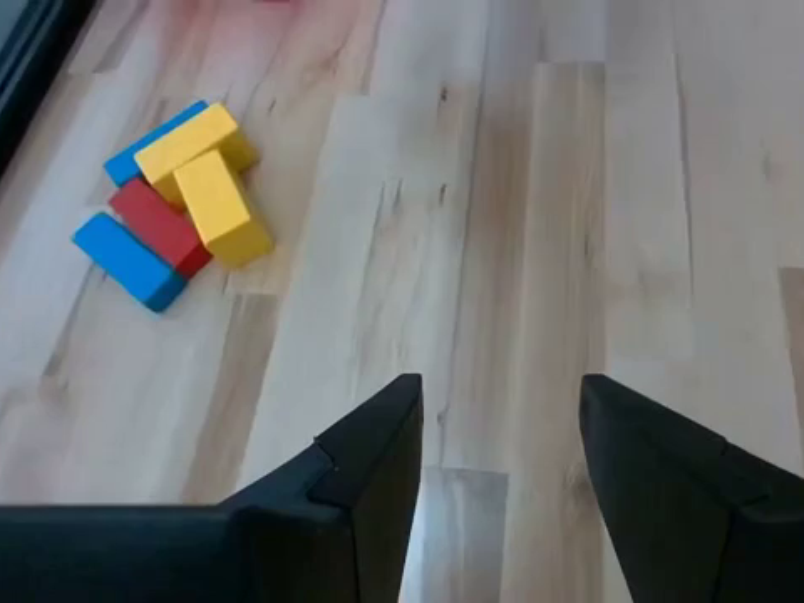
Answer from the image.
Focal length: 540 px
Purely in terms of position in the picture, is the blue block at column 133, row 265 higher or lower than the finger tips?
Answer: higher
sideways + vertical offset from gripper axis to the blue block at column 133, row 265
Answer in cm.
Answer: left by 19.7 cm, down by 2.9 cm
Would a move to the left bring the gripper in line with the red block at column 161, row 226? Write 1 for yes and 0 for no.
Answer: 1
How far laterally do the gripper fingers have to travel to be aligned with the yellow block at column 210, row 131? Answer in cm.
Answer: left by 16.0 cm
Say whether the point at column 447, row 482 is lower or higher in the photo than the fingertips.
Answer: lower
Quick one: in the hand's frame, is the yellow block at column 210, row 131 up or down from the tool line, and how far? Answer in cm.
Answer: up by 4.3 cm
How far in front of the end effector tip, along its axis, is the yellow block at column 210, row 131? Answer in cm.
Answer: ~24.7 cm
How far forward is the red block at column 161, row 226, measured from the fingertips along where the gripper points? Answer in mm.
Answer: ~220 mm
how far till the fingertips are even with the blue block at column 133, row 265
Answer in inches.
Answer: ~8.0 in
